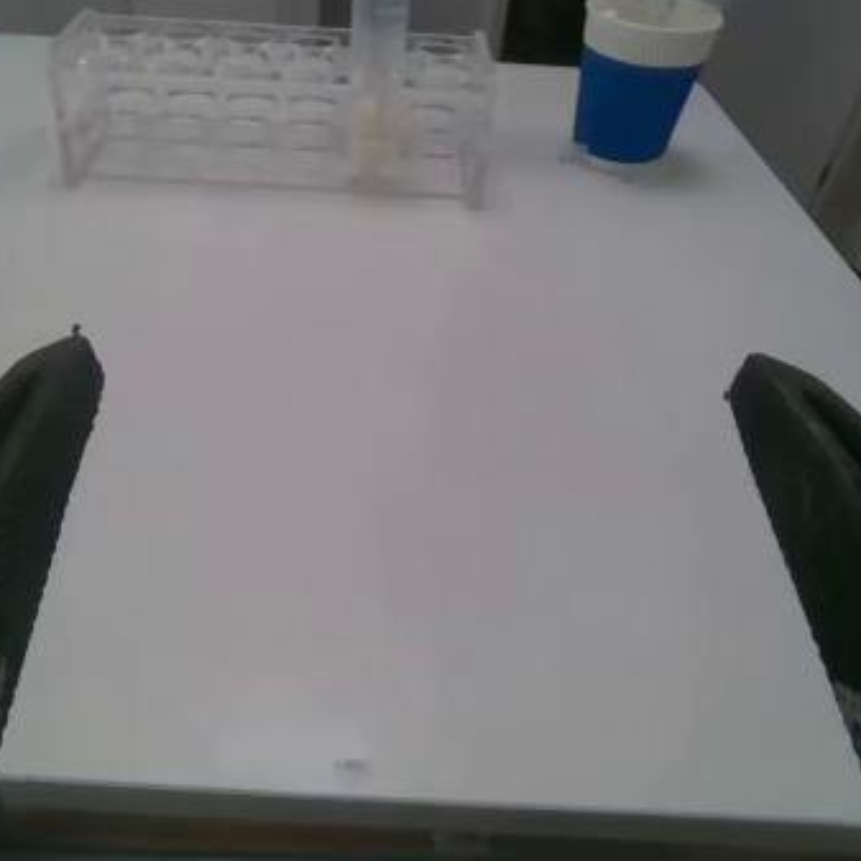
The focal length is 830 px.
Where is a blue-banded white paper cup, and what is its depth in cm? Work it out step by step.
Position in the image: (650, 29)
Opposite edges: (581, 74), (691, 85)
Span in the image = √((691 - 581)² + (85 - 74)²) = 111 px
Physical span ≈ 6.3 cm
Distance = focal length · physical span / span in the image = 830 · 6.3 / 111 = 47.1 cm
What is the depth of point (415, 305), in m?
0.399
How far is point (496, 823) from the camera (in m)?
0.223
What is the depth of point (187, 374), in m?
0.353
